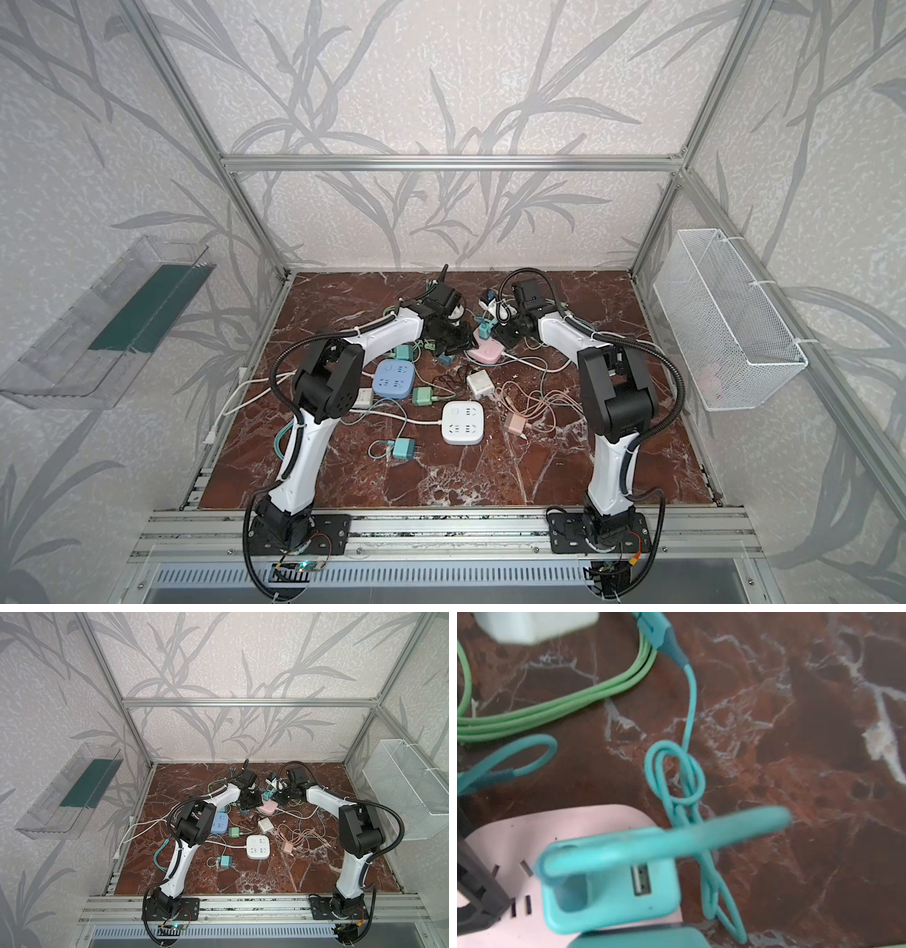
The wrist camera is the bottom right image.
estimated depth of the desk near (831,775) - 20.6 centimetres
estimated depth of pixel (521,726) - 16.8 centimetres
estimated depth of pixel (568,749) - 17.6 centimetres
estimated depth of pixel (611,652) - 19.9 centimetres
